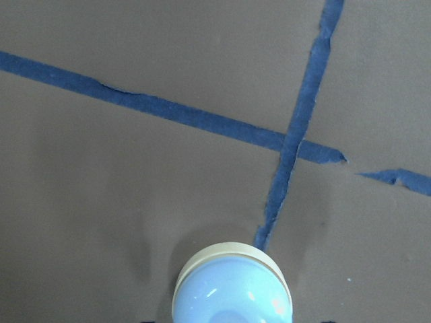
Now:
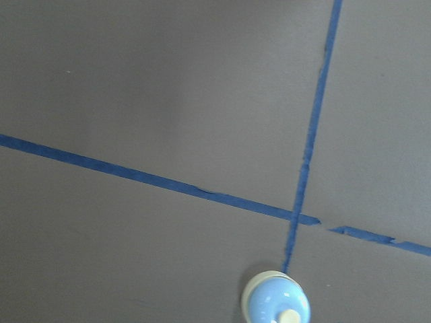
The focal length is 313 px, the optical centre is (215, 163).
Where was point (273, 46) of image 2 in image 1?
out of view
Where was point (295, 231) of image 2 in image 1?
[290, 172]
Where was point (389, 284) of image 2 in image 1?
out of view
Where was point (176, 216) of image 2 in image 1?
[61, 133]
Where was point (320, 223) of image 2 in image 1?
[344, 159]
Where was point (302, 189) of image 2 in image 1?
[309, 91]
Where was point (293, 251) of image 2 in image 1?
[284, 210]
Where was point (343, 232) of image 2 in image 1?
[393, 181]
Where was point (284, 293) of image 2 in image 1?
[243, 290]
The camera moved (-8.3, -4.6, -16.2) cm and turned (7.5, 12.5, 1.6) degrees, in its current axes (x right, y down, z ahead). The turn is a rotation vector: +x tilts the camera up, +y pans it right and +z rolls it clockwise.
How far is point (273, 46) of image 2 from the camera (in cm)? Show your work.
Match in image 1: out of view, so can't triangulate
Depth: about 34.4 cm
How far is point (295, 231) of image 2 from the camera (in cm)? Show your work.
Match in image 1: (290, 172)
Lens distortion: small
With the camera's turn undone = (290, 172) rotated by (-7.5, -12.5, -1.6) degrees = (221, 212)
Parallax in x = 221 - 295 = -74 px
Pixels from centre = 221 - 215 = 6 px
Depth = (focal length * move right - pixels from centre * move ahead) / parallax = (313 * (-8.3) - 6 * (-16.2)) / (-74) = (-2597.9 - (-97.2)) / (-74) = -2500.7 / (-74) = 33.8 cm
